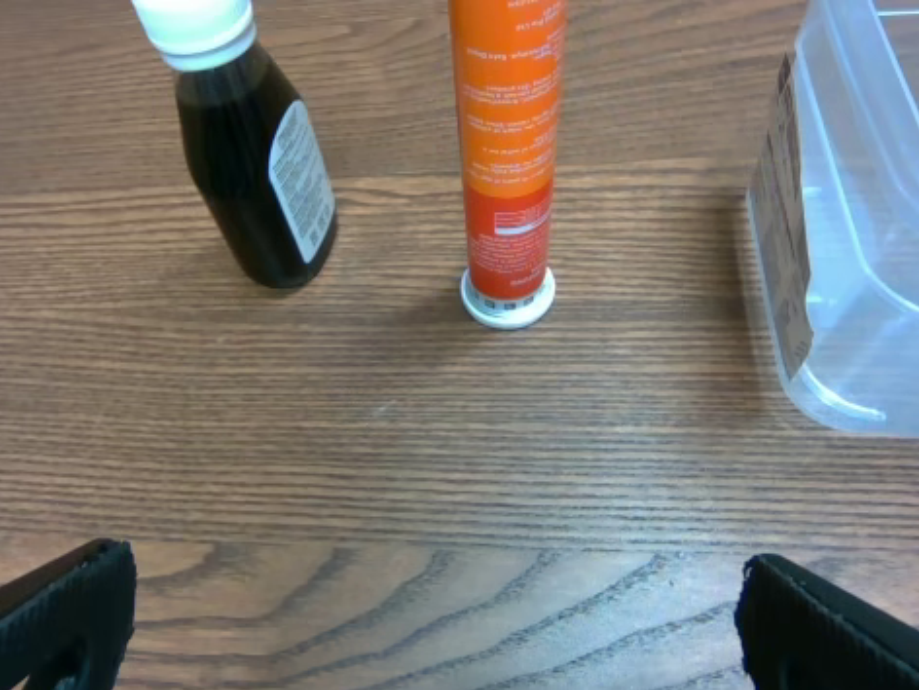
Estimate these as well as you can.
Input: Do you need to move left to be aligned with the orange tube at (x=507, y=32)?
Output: no
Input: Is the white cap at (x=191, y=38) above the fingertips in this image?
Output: yes
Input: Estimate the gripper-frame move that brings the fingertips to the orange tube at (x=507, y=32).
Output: right by 16 mm, up by 75 mm and forward by 83 mm
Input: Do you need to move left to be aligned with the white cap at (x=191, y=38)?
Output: yes
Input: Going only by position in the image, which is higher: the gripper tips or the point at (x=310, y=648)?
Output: the gripper tips
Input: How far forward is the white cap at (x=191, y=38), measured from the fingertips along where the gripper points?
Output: around 118 mm
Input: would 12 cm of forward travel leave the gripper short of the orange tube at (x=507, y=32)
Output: no
